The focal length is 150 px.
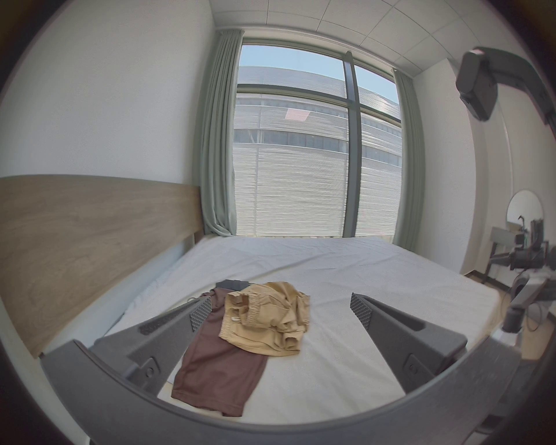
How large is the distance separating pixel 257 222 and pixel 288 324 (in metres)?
1.233

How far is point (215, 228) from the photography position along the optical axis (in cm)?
132.1

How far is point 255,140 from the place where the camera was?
1.430m

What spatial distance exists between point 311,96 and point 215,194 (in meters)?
1.560

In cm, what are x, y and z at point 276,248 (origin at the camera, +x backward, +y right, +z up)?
(-119.2, -0.1, -20.2)

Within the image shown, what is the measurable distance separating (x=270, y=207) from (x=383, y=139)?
5.662ft

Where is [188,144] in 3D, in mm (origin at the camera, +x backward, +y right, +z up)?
(-1070, -747, 665)

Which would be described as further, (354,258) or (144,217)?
(354,258)

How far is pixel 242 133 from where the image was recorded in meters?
1.395

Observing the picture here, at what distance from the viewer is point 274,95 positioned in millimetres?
1389

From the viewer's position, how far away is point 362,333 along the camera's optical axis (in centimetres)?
38.8

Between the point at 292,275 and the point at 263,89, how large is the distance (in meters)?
1.845

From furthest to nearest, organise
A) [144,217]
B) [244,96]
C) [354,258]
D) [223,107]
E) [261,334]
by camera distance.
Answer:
1. [244,96]
2. [223,107]
3. [354,258]
4. [144,217]
5. [261,334]

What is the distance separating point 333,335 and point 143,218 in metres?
0.912

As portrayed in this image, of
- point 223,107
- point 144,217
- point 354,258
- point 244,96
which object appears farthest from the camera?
point 244,96

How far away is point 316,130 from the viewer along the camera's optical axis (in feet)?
4.984

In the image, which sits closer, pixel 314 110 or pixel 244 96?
pixel 244 96

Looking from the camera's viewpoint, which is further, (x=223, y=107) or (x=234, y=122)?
(x=234, y=122)

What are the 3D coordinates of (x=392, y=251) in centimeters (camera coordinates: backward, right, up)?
(-114.5, 104.3, -26.1)

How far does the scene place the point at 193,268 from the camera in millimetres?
753

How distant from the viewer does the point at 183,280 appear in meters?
0.621

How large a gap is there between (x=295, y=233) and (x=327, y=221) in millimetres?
409

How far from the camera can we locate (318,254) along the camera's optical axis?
108.9 centimetres
